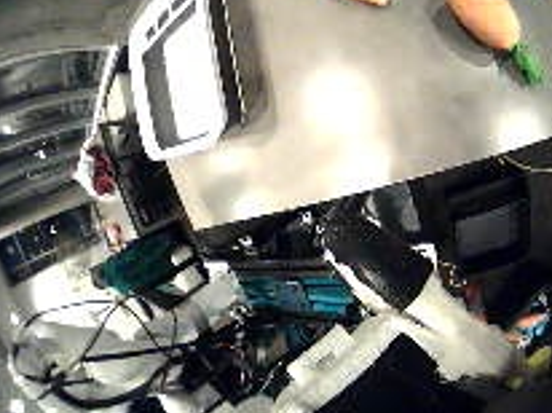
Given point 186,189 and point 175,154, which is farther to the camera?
point 186,189

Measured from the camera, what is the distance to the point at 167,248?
202.7cm

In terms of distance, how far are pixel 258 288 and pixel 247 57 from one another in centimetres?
54.6

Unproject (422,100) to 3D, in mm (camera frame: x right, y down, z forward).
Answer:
(214, -150, 229)

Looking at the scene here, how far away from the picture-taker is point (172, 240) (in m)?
2.133

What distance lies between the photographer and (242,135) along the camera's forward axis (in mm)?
434

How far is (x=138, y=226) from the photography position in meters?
1.339

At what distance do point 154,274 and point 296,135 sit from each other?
2.135 m

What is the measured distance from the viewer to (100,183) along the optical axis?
1230 millimetres

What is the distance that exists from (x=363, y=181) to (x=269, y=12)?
0.370m

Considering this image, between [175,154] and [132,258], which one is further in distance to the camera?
[132,258]

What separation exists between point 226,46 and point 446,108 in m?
0.391

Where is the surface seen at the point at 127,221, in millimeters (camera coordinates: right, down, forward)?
(-1188, 133, 1380)

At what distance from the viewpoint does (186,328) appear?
425mm

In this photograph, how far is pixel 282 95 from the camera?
34.7cm

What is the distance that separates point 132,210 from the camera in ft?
4.344

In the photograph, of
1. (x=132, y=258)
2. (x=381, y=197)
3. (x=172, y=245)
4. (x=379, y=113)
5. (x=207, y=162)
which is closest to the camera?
(x=379, y=113)

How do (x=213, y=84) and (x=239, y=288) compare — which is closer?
(x=213, y=84)

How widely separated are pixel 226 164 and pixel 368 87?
365 millimetres

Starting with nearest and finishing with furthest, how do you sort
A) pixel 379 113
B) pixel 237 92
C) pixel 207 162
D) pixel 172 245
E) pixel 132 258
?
pixel 379 113, pixel 237 92, pixel 207 162, pixel 132 258, pixel 172 245

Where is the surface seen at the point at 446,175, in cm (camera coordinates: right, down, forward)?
(75.7, -12.5, 72.4)

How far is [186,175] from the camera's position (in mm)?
620

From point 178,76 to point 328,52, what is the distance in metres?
0.397
